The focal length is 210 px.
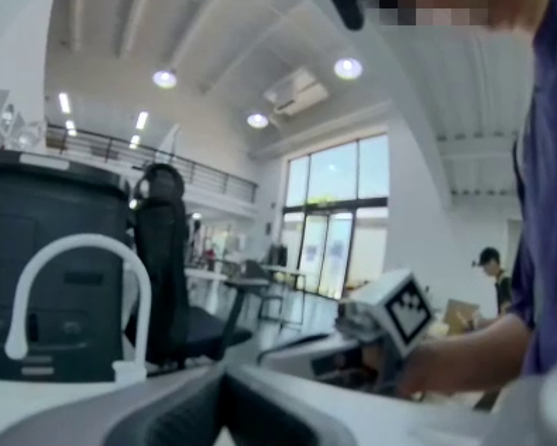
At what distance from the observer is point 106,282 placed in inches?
18.93

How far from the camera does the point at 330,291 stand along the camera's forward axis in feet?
16.980

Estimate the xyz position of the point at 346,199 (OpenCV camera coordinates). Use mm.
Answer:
(1691, -598, 5492)

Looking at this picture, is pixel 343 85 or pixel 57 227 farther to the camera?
pixel 343 85

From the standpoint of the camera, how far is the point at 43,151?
0.329 meters

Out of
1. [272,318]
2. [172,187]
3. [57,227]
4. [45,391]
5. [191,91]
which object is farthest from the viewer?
[191,91]

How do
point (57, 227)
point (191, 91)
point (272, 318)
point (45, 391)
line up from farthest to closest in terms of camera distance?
point (191, 91) → point (272, 318) → point (57, 227) → point (45, 391)

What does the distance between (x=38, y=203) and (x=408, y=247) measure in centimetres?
488.6

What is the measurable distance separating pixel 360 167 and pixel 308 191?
1.583m

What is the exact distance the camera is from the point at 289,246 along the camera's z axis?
6268 mm

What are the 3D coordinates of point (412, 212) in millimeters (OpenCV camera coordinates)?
(2649, -278, 4138)

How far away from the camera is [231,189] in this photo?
262.66 inches

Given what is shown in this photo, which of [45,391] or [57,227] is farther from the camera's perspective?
[57,227]

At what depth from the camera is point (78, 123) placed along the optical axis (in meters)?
3.652

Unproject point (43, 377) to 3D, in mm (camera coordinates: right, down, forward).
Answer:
(-653, 424, 257)

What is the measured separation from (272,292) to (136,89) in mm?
5828

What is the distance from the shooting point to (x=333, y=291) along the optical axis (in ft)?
16.797

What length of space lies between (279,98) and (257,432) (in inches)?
238.08

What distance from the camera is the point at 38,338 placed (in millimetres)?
282

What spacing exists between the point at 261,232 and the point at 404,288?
258.49 inches

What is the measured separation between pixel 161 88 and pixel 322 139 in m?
4.472

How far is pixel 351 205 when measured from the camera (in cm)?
533.5
